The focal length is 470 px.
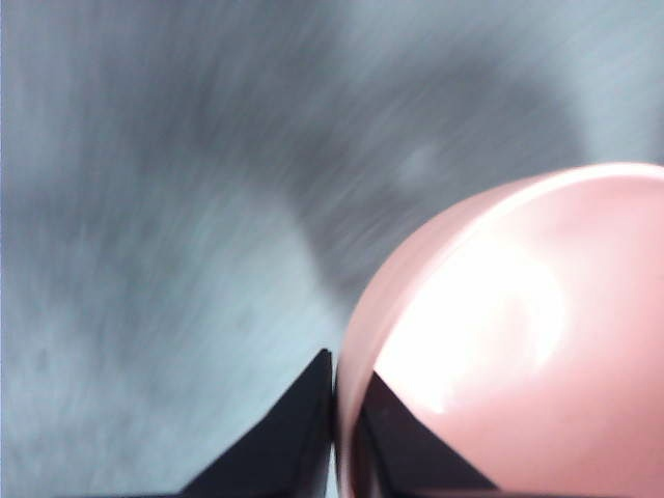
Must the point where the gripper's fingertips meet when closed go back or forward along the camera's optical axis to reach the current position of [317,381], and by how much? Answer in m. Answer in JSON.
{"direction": "back", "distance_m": 0.021}

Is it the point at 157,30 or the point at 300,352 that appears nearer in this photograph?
the point at 157,30

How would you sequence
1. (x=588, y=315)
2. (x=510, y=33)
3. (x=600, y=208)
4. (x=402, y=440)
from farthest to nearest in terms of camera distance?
(x=510, y=33), (x=588, y=315), (x=600, y=208), (x=402, y=440)

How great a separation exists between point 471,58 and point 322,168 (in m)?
0.070

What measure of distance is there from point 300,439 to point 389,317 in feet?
0.086

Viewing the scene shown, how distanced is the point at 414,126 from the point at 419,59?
0.079 feet

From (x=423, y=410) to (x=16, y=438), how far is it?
0.507 ft

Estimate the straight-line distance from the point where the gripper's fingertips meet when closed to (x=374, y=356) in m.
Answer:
0.037

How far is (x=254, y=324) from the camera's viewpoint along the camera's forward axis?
0.186 m

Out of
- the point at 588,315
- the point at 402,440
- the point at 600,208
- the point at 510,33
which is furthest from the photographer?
the point at 510,33

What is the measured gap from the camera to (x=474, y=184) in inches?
7.44

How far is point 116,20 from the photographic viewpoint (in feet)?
0.529

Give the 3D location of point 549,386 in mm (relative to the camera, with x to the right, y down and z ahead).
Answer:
(72, 47, 162)

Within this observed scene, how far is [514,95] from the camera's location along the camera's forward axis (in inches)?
7.25

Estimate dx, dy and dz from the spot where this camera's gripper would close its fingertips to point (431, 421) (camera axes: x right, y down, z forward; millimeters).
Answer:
(29, 28, 34)

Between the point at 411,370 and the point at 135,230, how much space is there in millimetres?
111

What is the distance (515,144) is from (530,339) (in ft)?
0.252

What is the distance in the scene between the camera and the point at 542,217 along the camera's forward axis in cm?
13.8

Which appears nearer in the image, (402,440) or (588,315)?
(402,440)

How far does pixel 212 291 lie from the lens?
0.182m

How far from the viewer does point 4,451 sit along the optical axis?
180 mm

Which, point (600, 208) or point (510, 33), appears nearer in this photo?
point (600, 208)

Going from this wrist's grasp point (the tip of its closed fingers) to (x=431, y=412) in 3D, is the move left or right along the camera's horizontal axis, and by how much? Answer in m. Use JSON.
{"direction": "right", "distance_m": 0.030}

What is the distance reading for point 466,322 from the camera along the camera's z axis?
16.3cm

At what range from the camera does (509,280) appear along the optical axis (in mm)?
162

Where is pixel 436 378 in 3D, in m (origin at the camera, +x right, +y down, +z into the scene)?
(0.033, 0.044, 0.161)

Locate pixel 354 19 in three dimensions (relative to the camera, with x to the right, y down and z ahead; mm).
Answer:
(5, -84, 172)
